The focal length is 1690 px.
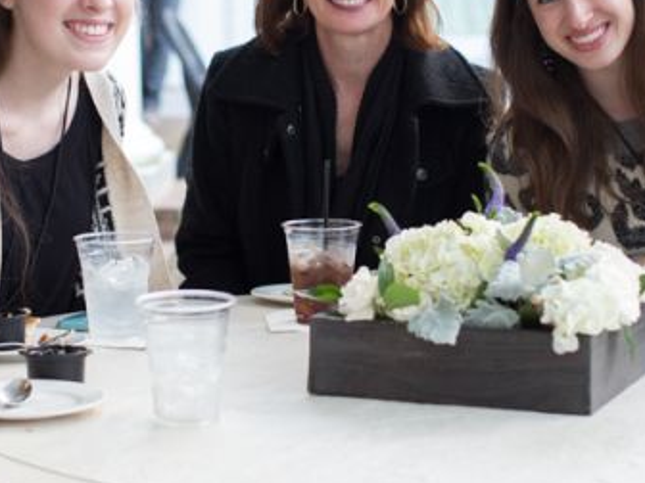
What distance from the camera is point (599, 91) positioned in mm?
3056

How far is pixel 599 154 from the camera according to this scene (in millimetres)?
2959

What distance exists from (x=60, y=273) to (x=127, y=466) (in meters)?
1.23

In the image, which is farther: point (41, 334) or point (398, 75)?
point (398, 75)

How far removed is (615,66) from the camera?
3.04 m

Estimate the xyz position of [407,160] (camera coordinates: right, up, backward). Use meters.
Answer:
(0.16, 0.15, -3.18)

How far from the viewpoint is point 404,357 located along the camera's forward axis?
2011 millimetres

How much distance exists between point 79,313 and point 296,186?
643mm

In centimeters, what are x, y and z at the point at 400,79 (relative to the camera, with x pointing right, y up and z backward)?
(15, 31, -325)

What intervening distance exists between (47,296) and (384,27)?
34.3 inches

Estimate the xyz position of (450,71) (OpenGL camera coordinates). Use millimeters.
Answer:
(244, 325, -3231)

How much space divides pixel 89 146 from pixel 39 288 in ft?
0.94

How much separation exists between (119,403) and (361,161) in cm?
125

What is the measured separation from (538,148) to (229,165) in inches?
26.0

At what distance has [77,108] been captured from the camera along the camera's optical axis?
305cm

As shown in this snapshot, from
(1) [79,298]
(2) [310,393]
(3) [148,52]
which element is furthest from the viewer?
(3) [148,52]

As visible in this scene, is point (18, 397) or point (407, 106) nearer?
point (18, 397)

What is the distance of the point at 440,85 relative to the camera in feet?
10.5

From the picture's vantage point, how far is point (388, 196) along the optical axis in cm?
319

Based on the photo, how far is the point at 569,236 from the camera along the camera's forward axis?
2.05m

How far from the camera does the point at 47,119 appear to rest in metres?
3.00

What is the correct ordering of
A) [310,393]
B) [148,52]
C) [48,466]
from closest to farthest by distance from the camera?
[48,466]
[310,393]
[148,52]
